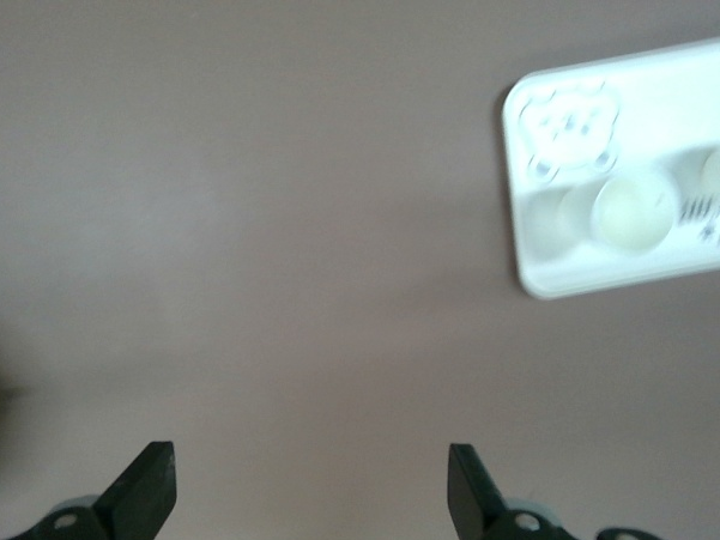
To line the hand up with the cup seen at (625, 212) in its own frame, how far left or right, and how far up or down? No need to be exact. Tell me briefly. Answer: You'd move 280 mm to the right and 114 mm up.
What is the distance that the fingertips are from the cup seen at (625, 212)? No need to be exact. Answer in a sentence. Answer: The Euclidean distance from the gripper fingertips to the cup seen at (625, 212) is 413 mm.
